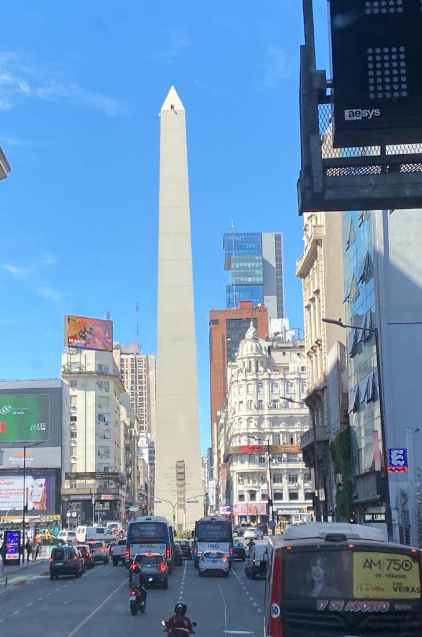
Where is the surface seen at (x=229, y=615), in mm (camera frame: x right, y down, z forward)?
(503, 7870, 23203)

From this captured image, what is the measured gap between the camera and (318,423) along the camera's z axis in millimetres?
69250

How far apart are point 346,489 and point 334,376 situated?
879 centimetres

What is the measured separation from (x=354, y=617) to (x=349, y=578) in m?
0.39

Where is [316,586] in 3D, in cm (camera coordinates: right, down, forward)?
(112, 286, 932)

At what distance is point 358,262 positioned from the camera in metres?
49.7

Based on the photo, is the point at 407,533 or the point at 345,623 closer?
the point at 345,623

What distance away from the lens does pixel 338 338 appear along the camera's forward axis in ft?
202

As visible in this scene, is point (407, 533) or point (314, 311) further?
point (314, 311)

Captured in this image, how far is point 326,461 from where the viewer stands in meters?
61.8

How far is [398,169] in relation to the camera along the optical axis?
10859 millimetres

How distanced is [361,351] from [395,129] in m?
38.4

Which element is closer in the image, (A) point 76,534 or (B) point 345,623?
(B) point 345,623

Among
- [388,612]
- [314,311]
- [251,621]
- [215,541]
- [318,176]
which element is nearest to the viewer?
[388,612]

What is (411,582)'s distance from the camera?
921cm

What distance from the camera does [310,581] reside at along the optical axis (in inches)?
369

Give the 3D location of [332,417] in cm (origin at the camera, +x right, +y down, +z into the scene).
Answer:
(815, 664, 5900)

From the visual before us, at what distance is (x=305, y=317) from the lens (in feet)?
239

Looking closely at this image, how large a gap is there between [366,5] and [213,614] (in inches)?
687

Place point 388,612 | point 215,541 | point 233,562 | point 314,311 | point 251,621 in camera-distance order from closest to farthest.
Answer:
point 388,612
point 251,621
point 215,541
point 233,562
point 314,311

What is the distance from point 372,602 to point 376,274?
121 ft

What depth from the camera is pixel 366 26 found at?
10.3m

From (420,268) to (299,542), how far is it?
37.1 metres
